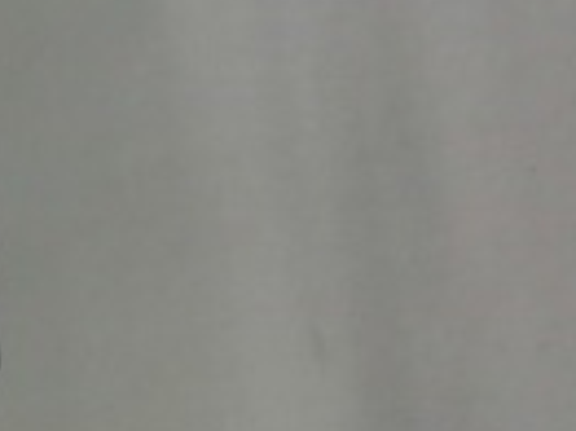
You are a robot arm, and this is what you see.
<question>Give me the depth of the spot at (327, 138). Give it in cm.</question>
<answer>23.1</answer>
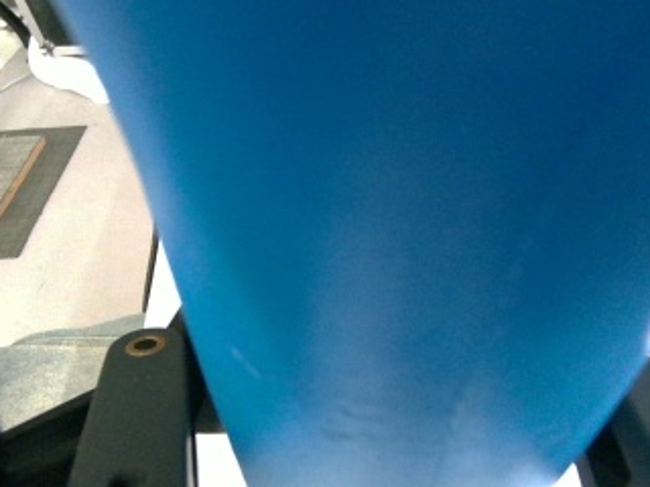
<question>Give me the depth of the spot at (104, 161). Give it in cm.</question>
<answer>141.0</answer>
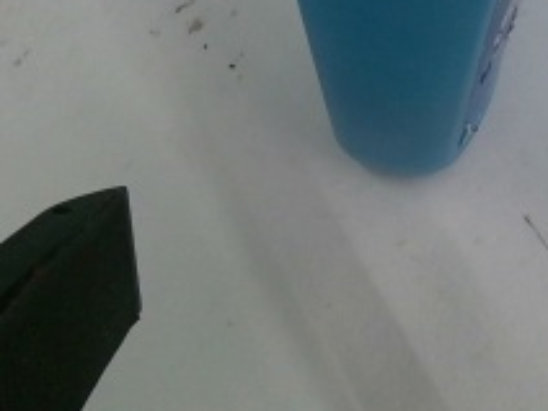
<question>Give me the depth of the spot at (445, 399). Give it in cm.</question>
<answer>16.1</answer>
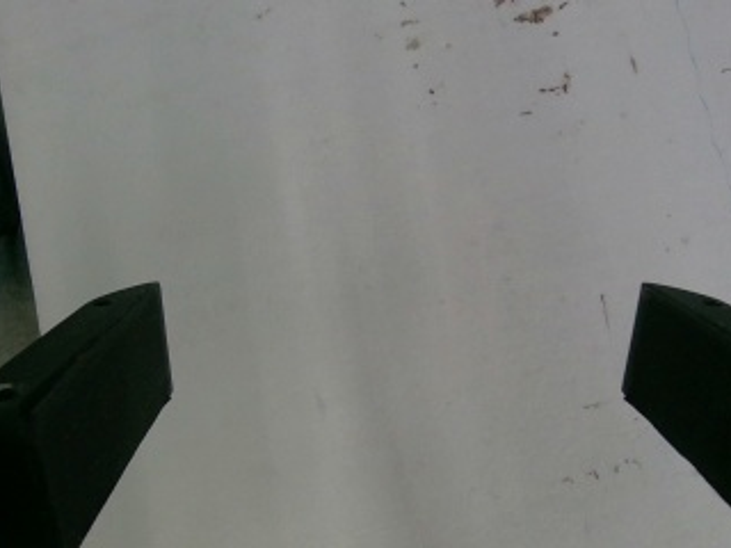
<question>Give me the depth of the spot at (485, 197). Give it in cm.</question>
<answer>21.2</answer>
